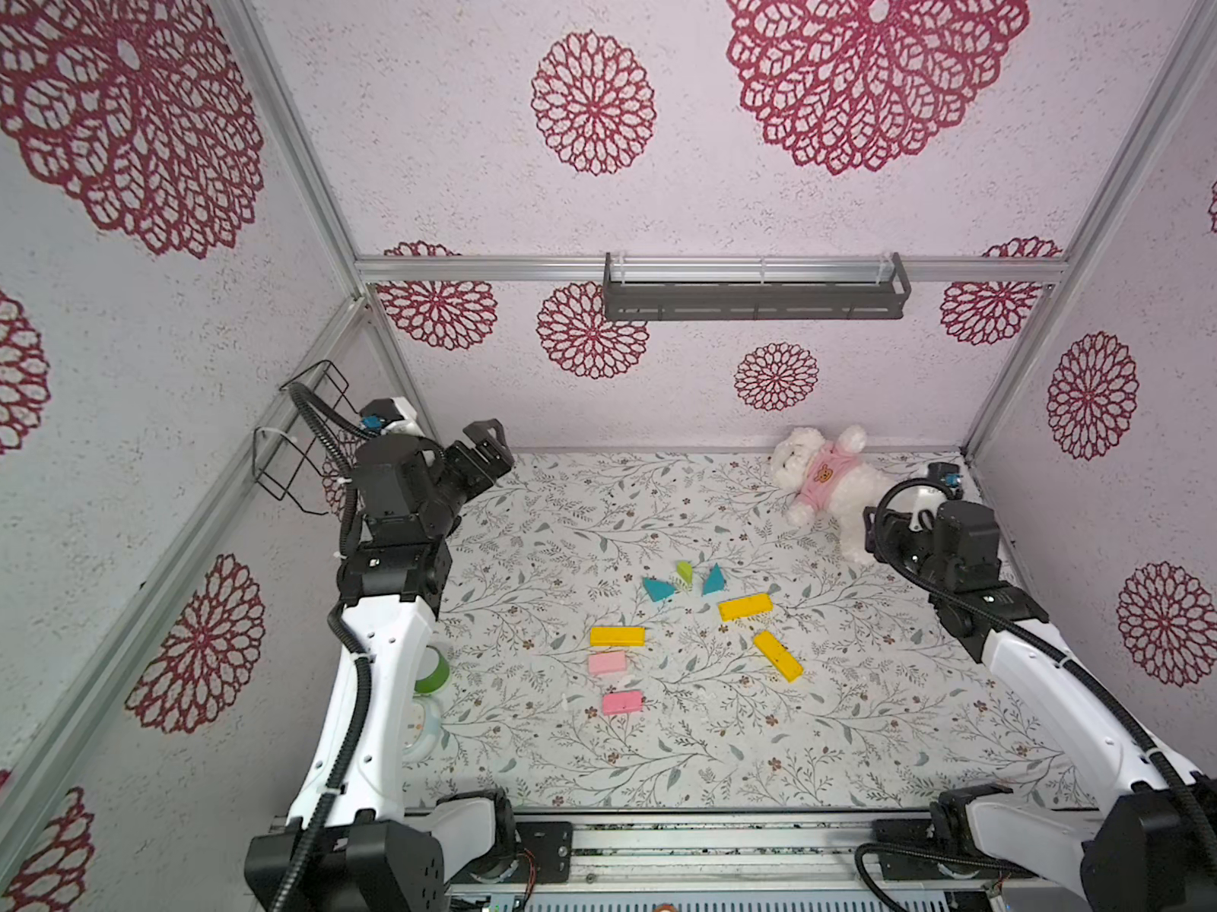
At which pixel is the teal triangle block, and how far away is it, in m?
(659, 590), 1.022 m
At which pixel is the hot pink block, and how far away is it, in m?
(632, 703), 0.880 m
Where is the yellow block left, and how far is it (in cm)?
(602, 636), 95.5 cm
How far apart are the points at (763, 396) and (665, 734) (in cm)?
69.3
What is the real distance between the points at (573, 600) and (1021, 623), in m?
0.69
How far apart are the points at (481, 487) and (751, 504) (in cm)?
62.3
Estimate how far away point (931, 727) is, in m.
0.86
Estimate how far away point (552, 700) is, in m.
0.89
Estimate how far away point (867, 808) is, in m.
0.80
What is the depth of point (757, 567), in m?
1.05
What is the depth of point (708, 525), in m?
1.12
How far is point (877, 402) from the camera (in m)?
1.19
